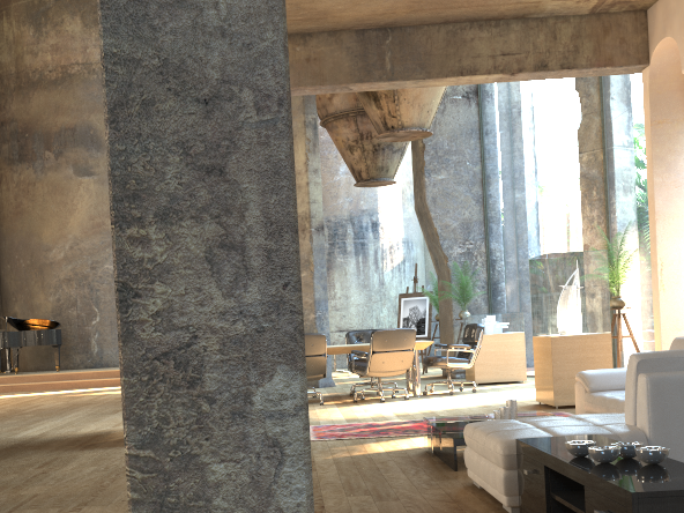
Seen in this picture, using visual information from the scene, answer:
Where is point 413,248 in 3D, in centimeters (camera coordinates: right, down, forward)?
(169, -16, 2486)

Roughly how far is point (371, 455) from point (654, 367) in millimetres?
2724

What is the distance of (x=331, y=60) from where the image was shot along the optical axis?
10291mm

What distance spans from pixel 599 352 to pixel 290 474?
27.2 feet

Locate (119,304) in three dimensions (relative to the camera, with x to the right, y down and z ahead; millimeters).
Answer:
(-531, 113, 2394)

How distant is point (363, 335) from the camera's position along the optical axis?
1434 cm

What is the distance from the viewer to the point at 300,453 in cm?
239

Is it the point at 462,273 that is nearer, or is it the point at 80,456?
the point at 80,456

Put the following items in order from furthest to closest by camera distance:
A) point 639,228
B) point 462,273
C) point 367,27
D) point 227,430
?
point 639,228 → point 462,273 → point 367,27 → point 227,430

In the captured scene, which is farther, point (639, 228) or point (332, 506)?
point (639, 228)

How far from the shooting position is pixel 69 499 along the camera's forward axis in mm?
5775

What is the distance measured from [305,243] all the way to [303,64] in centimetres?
626

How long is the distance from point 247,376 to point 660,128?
29.1ft

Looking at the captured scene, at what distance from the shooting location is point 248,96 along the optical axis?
2.45 m

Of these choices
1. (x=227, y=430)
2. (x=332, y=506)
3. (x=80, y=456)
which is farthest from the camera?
(x=80, y=456)

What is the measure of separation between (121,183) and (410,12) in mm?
7868

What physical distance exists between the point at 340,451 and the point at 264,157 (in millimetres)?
5381

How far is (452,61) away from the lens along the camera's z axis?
1035cm

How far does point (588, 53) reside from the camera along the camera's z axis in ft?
34.2

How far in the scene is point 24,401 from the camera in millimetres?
16693

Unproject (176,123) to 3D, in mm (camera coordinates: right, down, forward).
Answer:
(-395, -315, 2432)

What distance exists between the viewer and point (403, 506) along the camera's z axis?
5074 millimetres

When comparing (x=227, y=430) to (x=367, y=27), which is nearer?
(x=227, y=430)
